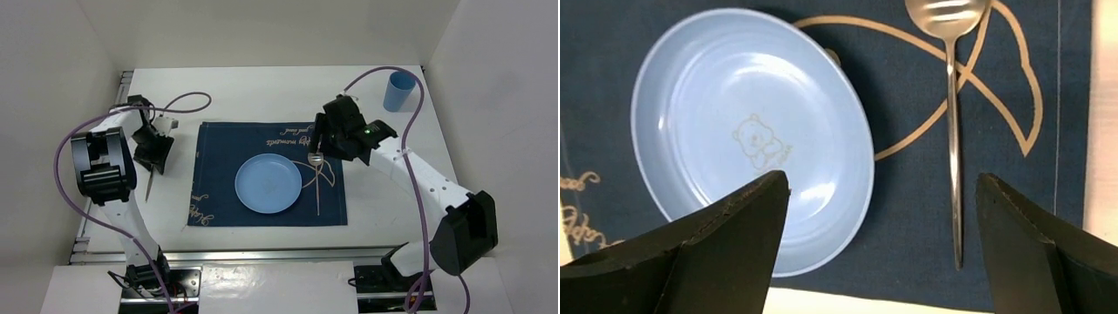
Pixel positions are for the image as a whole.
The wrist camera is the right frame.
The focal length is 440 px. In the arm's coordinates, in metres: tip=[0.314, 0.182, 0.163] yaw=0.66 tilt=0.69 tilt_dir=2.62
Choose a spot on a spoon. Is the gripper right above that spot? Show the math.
Spoon: at (952, 130)
Spot straight below the gripper: (957, 105)
Error right in the picture ≈ -0.003 m
Error up in the picture ≈ -0.017 m
Picture right, in the arm's axes = (cos(yaw), sin(yaw)) = (cos(0.66), sin(0.66)) = (0.790, 0.613)
Picture up, in the arm's axes = (-sin(yaw), cos(yaw)) = (-0.613, 0.790)
Move = error right · picture right + error up · picture up = -0.003 · (0.790, 0.613) + (-0.017) · (-0.613, 0.790) = (0.008, -0.015) m
New position = tip + move = (0.314, 0.182) + (0.008, -0.015) = (0.322, 0.167) m
Length of the move = √(0.008² + (-0.015)²) = 0.017 m
Lined up (within 0.02 m)? 0.017 < 0.02, so yes
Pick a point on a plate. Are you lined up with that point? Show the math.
Plate: at (742, 130)
Spot straight below the gripper: (957, 105)
Error right in the picture ≈ -0.166 m
Error up in the picture ≈ -0.028 m
Picture right, in the arm's axes = (cos(yaw), sin(yaw)) = (cos(0.66), sin(0.66)) = (0.790, 0.613)
Picture up, in the arm's axes = (-sin(yaw), cos(yaw)) = (-0.613, 0.790)
Move = error right · picture right + error up · picture up = -0.166 · (0.790, 0.613) + (-0.028) · (-0.613, 0.790) = (-0.114, -0.124) m
New position = tip + move = (0.314, 0.182) + (-0.114, -0.124) = (0.200, 0.058) m
Length of the move = √((-0.114)² + (-0.124)²) = 0.168 m
Lined up (within 0.02 m)? 0.168 ≥ 0.02, so no
